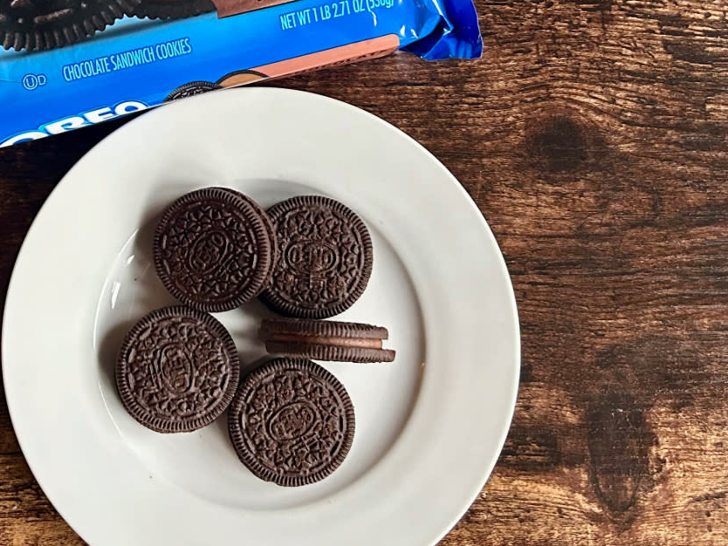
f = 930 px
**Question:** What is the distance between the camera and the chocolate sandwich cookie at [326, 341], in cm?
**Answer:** Approximately 31.2 cm

